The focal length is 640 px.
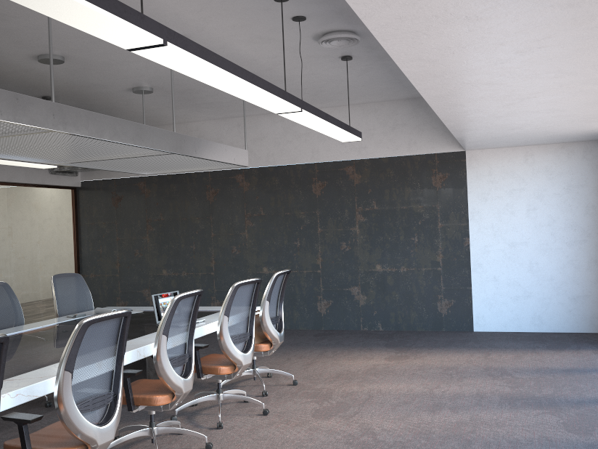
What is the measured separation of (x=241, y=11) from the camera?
5267mm

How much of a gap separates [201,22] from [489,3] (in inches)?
125

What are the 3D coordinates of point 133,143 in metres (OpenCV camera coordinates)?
(-1.34, -0.66, 5.22)

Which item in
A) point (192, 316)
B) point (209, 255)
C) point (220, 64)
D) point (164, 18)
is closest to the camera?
point (220, 64)

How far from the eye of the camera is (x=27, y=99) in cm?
410

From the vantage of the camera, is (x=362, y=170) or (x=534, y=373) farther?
(x=362, y=170)

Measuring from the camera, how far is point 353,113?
959 centimetres

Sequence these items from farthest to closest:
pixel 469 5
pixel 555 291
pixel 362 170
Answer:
pixel 362 170 → pixel 555 291 → pixel 469 5

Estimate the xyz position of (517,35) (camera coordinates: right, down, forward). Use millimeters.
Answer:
(1166, -1007, 3455)

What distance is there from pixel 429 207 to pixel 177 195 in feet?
13.4

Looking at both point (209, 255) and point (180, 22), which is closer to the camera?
point (180, 22)

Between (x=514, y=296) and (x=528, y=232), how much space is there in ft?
2.98

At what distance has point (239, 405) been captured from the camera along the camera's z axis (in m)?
5.78

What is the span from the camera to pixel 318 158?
977 centimetres

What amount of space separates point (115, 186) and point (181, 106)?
8.46ft

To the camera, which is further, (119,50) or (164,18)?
(119,50)

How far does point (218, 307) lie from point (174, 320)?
236 cm

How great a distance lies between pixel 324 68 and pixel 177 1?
2640 millimetres

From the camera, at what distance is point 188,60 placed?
10.8ft

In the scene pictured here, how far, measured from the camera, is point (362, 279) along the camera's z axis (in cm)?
958

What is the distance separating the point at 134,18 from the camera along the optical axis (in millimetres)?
2770

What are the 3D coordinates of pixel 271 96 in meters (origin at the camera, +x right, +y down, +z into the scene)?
(-0.18, -0.86, 4.31)

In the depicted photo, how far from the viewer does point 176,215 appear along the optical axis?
1057 centimetres
